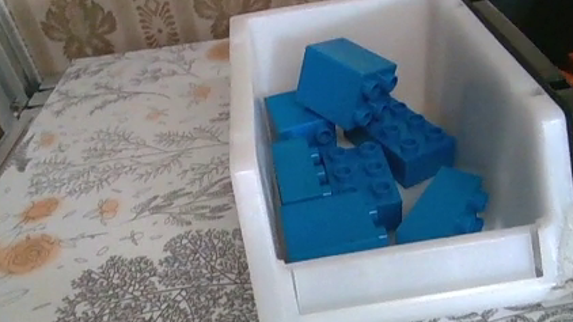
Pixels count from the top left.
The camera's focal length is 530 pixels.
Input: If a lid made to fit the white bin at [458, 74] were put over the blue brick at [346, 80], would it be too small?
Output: no
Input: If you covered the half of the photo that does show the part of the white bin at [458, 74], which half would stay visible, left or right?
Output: left
